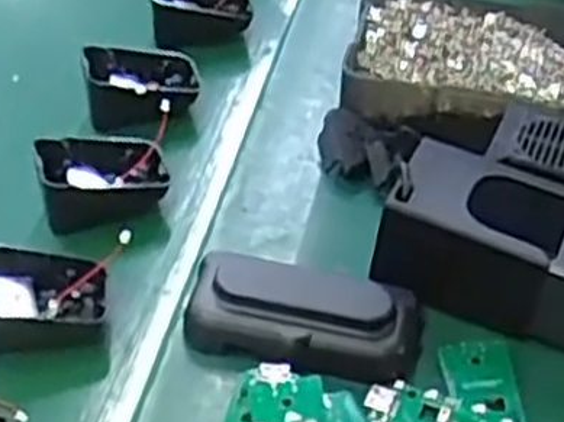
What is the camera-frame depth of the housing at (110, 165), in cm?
54.4
